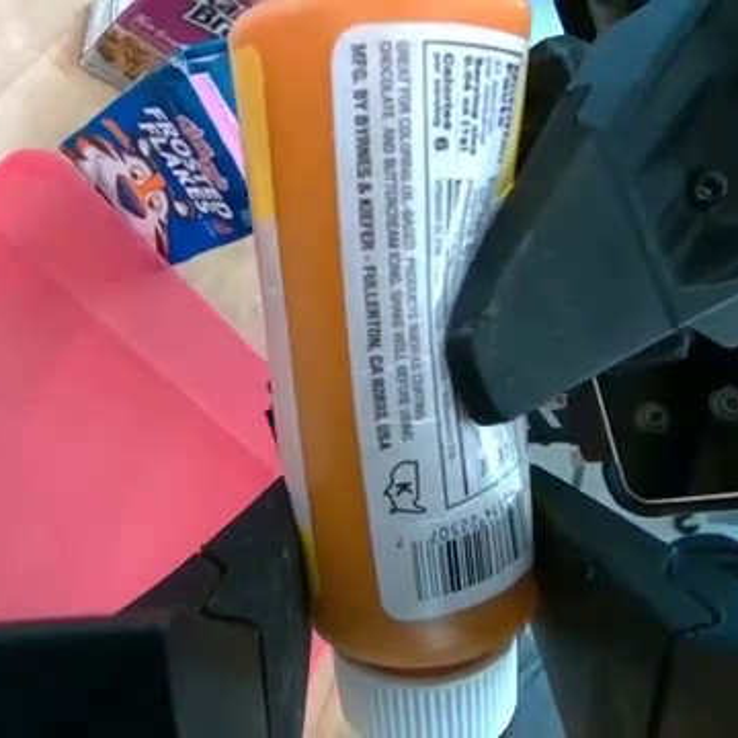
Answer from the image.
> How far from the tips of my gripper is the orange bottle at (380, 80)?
6.7 cm
